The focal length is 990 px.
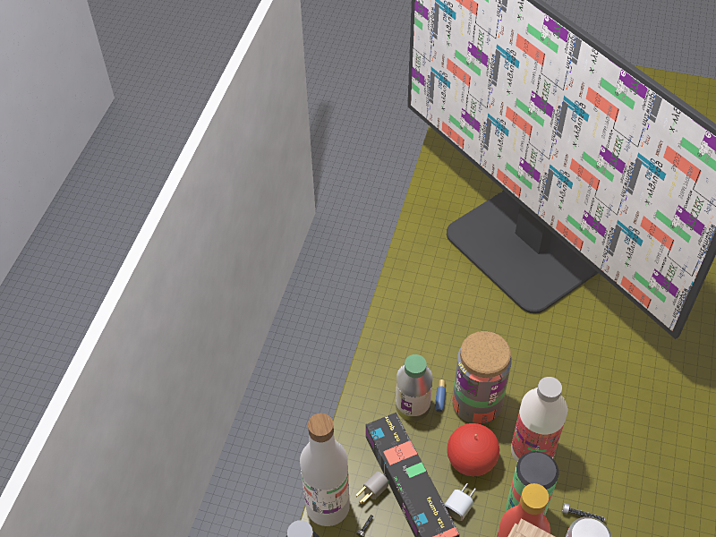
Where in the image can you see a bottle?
(540,420)

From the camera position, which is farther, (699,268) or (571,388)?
(571,388)

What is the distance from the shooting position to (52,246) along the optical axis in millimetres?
2462

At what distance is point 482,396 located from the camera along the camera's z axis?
1.356 meters

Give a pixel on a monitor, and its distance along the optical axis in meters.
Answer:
(566, 157), 1.385 meters

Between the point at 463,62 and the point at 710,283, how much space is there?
0.529m

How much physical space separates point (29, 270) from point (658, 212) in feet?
5.399

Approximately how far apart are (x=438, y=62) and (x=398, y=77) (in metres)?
1.307

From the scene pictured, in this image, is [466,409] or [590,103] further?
[466,409]

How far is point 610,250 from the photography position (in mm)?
1412

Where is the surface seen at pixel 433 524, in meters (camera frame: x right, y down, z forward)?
(0.099, 0.334, 1.293)

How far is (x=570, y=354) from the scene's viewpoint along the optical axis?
58.81 inches

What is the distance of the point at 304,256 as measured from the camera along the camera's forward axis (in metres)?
2.433

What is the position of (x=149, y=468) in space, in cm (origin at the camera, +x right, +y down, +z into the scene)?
(-35.6, 34.2, 169.5)

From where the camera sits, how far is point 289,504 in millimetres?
2043

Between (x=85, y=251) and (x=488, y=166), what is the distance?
4.106 ft

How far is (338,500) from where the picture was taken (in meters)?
1.282

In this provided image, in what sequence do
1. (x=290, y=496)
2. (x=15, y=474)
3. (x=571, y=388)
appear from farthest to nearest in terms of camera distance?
(x=290, y=496), (x=571, y=388), (x=15, y=474)

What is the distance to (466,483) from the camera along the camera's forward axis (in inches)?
53.24
